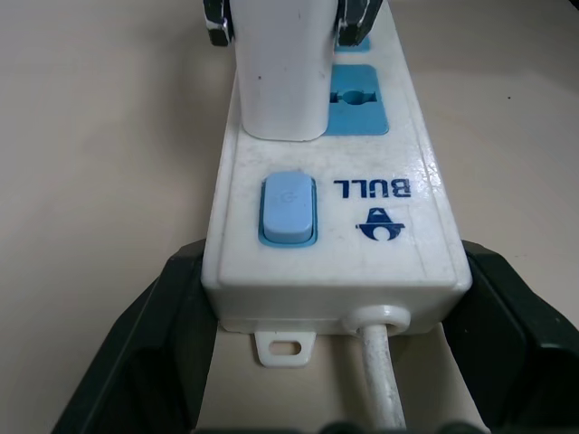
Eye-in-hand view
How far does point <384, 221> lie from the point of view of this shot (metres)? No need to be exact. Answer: 0.08
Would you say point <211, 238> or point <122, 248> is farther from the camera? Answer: point <122, 248>
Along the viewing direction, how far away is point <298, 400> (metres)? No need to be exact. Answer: 0.09
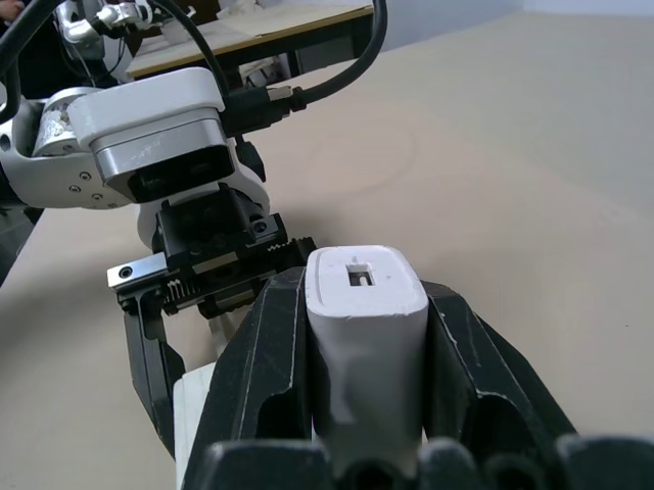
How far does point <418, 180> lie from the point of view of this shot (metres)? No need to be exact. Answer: 0.31
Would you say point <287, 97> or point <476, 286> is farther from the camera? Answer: point <476, 286>
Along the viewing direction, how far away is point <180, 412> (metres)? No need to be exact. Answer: 0.13
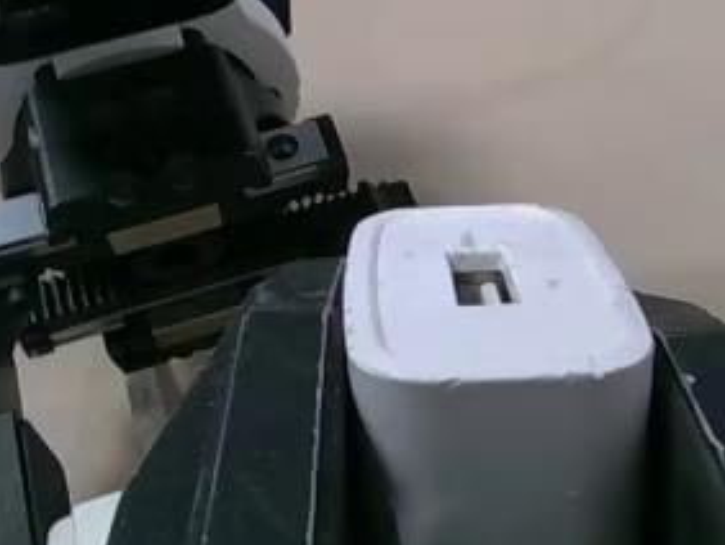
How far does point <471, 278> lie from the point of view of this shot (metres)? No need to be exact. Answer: 0.08
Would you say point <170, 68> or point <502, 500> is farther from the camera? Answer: point <170, 68>
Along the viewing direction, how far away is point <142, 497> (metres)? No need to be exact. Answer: 0.06
